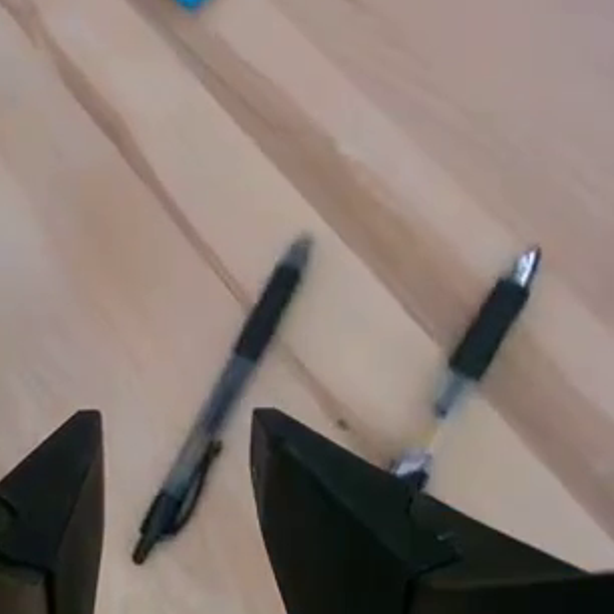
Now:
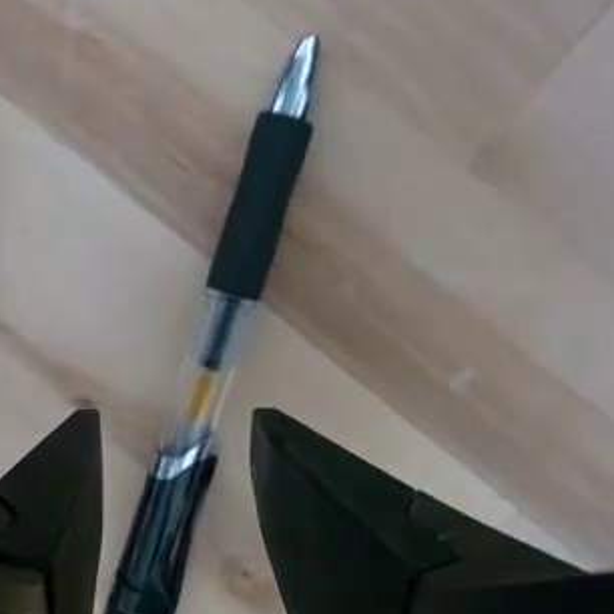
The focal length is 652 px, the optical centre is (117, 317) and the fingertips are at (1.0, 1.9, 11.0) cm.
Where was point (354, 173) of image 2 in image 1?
[550, 331]
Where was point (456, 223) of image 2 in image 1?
[612, 374]
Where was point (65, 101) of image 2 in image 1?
[378, 249]
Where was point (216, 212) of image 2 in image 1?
[460, 331]
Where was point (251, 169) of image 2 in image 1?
[487, 309]
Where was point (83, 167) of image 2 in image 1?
[380, 289]
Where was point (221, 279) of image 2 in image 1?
[458, 362]
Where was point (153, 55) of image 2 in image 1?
[438, 237]
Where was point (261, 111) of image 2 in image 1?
[500, 279]
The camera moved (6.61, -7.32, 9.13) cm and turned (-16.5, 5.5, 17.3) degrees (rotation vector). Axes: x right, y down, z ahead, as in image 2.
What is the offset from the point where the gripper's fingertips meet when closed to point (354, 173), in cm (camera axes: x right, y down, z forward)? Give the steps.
Match in image 1: (550, 331)
Lens distortion: small
Without the rotation = (550, 331) rotated by (16.5, -5.5, -17.3) degrees = (446, 23)
Shift in y = 23 - 173 = -150 px
Pixels from centre = 23 - 317 = -294 px
Depth = (focal length × move down - pixels from centre × move ahead) / shift = (652 × (-7.32) - (-294) × 9.13) / (-150) = (-4772.64 - (-2684.22)) / (-150) = -2088.42 / (-150) = 13.9 cm
Right of the camera = (x - centre x) × depth / focal length = (354 - 117) × 13.9 / 652 = 5.1 cm
Down from the camera = (y - centre y) × depth / focal length = (173 - 317) × 13.9 / 652 = -3.1 cm
Offset = (right, down, depth) - fingertips = (5.1, -3.1, 13.9) - (1.0, 1.9, 11.0) = (4.1, -5.0, 2.9) cm
Between the fingers? no
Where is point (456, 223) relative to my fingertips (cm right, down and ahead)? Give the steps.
Match in image 1: (612, 374)
Lens distortion: small
Without the rotation = (612, 374) rotated by (16.5, -5.5, -17.3) degrees = (508, 50)
Shift in y = 50 - 223 = -173 px
Pixels from centre = 50 - 317 = -267 px
Depth = (focal length × move down - pixels from centre × move ahead) / shift = (652 × (-7.32) - (-267) × 9.13) / (-173) = (-4772.64 - (-2437.71)) / (-173) = -2334.93 / (-173) = 13.5 cm
Right of the camera = (x - centre x) × depth / focal length = (456 - 117) × 13.5 / 652 = 7.0 cm
Down from the camera = (y - centre y) × depth / focal length = (223 - 317) × 13.5 / 652 = -1.9 cm
Offset = (right, down, depth) - fingertips = (7.0, -1.9, 13.5) - (1.0, 1.9, 11.0) = (6.0, -3.8, 2.5) cm
Between the fingers? no
